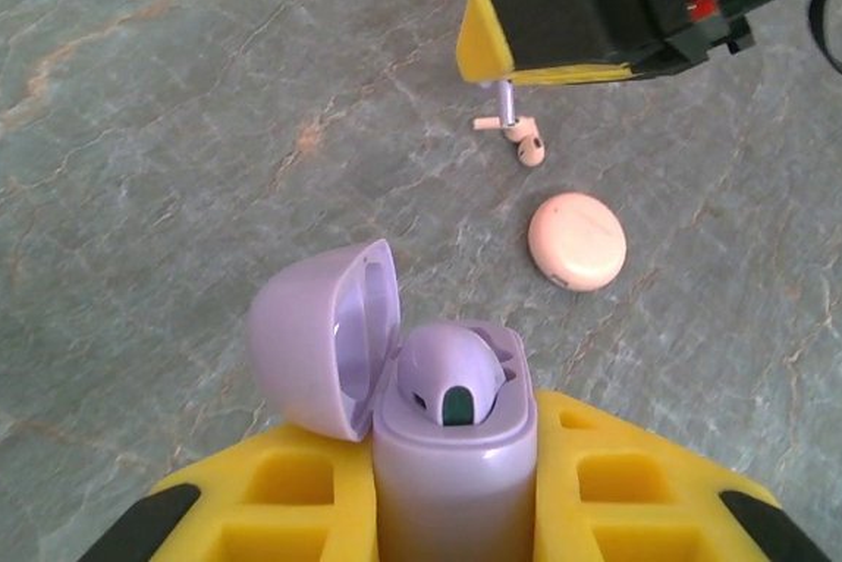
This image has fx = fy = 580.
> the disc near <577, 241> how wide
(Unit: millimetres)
49 millimetres, roughly.
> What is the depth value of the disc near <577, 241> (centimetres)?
It's 27.3 centimetres away.
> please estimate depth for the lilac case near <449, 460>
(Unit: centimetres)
That's 6.1 centimetres.
